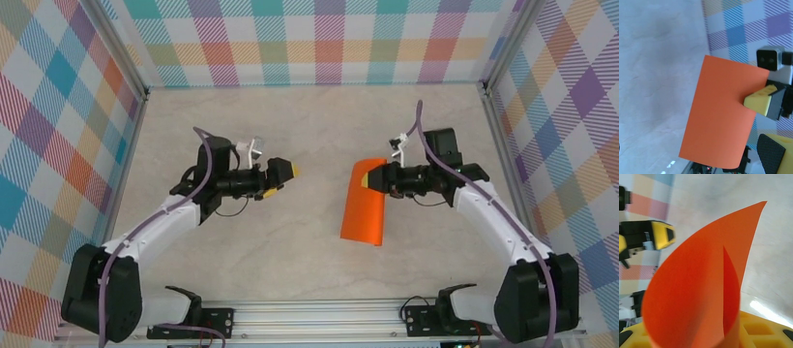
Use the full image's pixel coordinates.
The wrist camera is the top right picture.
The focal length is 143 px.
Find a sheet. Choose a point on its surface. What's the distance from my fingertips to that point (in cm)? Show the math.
Where the fingertips would meet: pixel (687, 141), depth: about 9.3 cm
Sheet: pixel (722, 116), depth: about 23.7 cm
Forward = object depth - fingertip depth = 23.7 - 9.3 = 14.4 cm
Right of the fingertips: about 6.0 cm
Down from the fingertips: about 1.3 cm
Straight-line distance = sqrt(forward^2 + right^2 + down^2) = sqrt(14.4^2 + 6.0^2 + 1.3^2) = 15.7 cm
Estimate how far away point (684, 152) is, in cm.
24.7
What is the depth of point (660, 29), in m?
0.366
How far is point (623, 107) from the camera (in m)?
0.251
